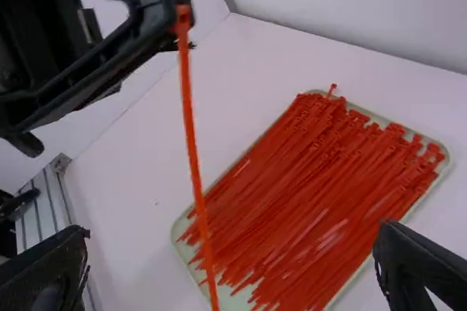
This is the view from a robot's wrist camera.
(1) In this image, how far are the gripper's fingertips from the shallow white plastic dish near (226, 299)?
Solution: 37.9cm
